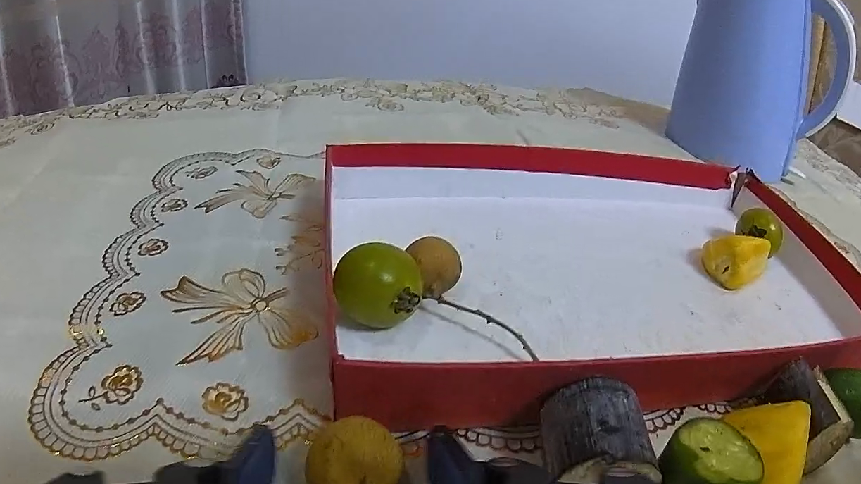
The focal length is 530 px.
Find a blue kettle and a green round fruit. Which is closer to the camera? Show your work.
Blue kettle: at (736, 111), depth ≈ 39.7 cm
Green round fruit: at (376, 280), depth ≈ 19.9 cm
Depths: 19.9 < 39.7
Closer to the camera: green round fruit
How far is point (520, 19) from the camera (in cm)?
98.3
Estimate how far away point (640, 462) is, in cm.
12.9
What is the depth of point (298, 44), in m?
1.166
